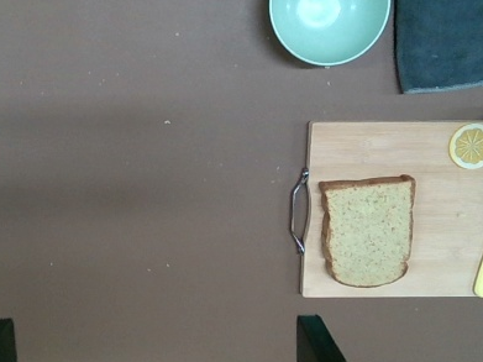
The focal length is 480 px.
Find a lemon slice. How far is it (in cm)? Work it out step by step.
Pixel: (473, 142)
Edges: (472, 124), (472, 168)
Apparent span = 168 − 124 = 44 px
Actual span ≈ 5.6 cm
Distance = focal length × actual span ÷ apparent span = 480 × 5.6 ÷ 44 = 61.1 cm
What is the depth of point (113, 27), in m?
0.576
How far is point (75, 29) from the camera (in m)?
0.577
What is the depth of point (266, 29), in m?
0.576
